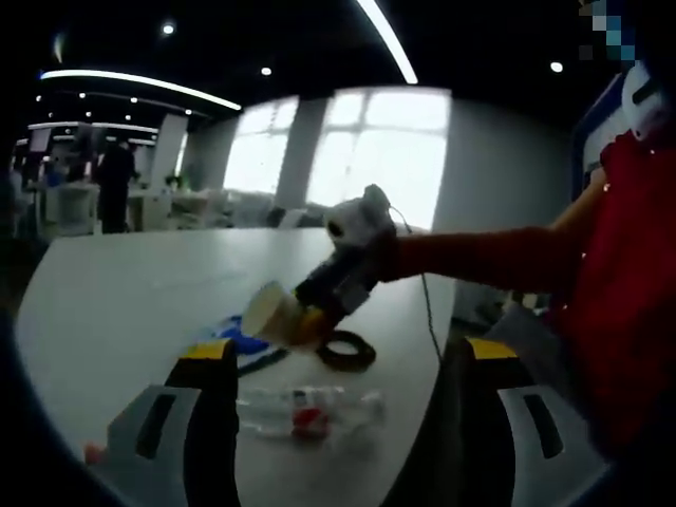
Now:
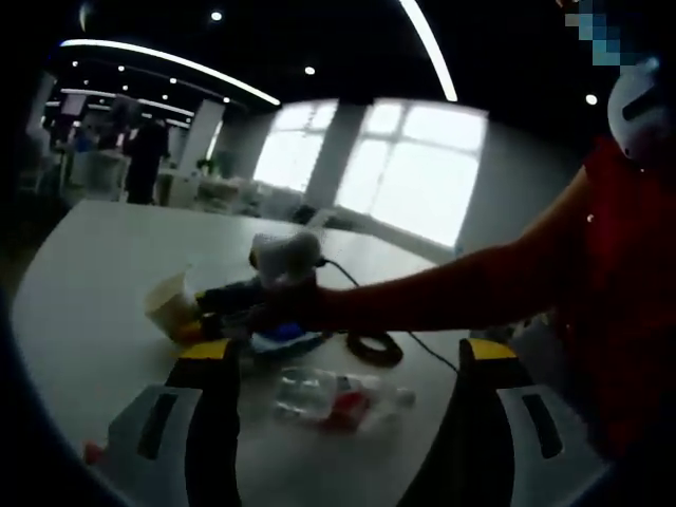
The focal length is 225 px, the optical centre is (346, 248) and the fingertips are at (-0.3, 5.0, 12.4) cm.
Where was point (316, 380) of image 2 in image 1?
[276, 396]
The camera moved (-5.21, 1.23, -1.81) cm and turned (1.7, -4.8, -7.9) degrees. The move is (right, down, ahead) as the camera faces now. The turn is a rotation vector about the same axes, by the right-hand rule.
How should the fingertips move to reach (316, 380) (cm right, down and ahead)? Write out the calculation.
In image 1: (276, 396)
Lens distortion: too large to triangulate
Estimated depth ≈ 22.0 cm
Right of the camera ≈ -3.4 cm
Down from the camera ≈ 15.0 cm
Offset = (right, down, depth) - fingertips = (-3.4, 15.0, 22.0) - (-0.3, 5.0, 12.4) = (-3.1, 10.0, 9.6) cm
Between the fingers? no
